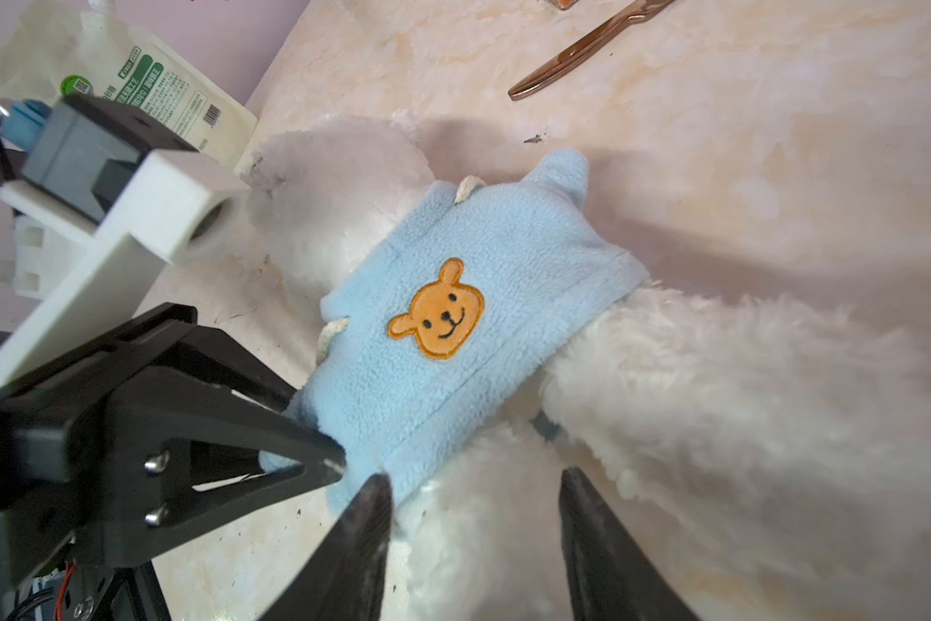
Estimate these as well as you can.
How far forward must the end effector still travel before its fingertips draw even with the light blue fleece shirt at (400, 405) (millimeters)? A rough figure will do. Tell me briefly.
43 millimeters more.
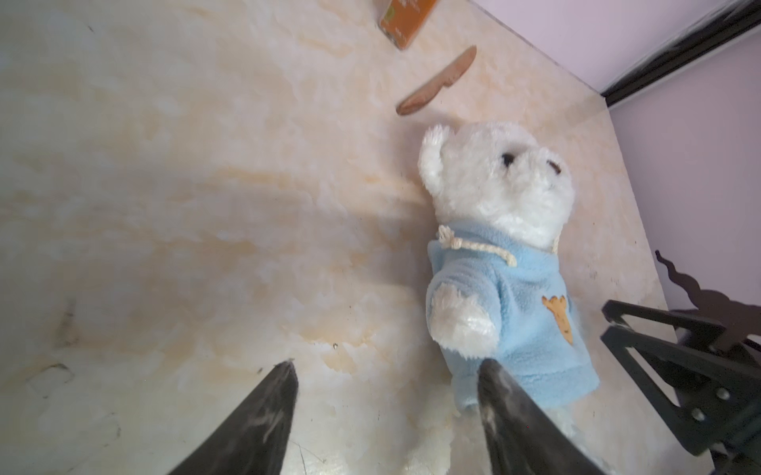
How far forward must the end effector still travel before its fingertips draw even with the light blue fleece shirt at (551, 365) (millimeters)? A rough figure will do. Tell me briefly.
45 millimeters more.
